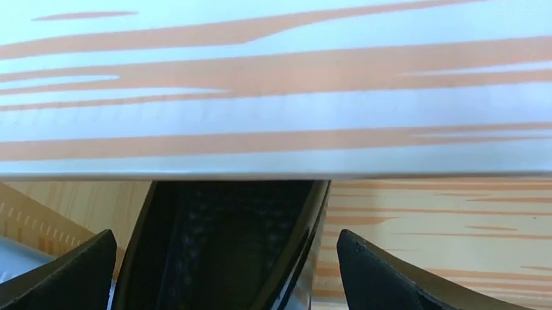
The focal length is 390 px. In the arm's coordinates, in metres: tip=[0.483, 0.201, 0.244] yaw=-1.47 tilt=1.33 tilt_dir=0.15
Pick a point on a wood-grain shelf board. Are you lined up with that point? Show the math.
Wood-grain shelf board: at (232, 66)
Spot straight below the gripper: (225, 240)
Error right in the image ≈ 0.021 m
Error up in the image ≈ 0.003 m
Image right, in the arm's axes = (cos(yaw), sin(yaw)) = (cos(-1.47), sin(-1.47)) = (0.101, -0.995)
Image up, in the arm's axes = (-sin(yaw), cos(yaw)) = (0.995, 0.101)
Move = error right × image right + error up × image up = 0.021 × (0.101, -0.995) + 0.003 × (0.995, 0.101) = (0.005, -0.021) m
Target = tip + move = (0.483, 0.201) + (0.005, -0.021) = (0.488, 0.180) m
Length of the move = √(0.005² + (-0.021)²) = 0.022 m
Lined up (within 0.02 m)? 0.022 ≥ 0.02, so no
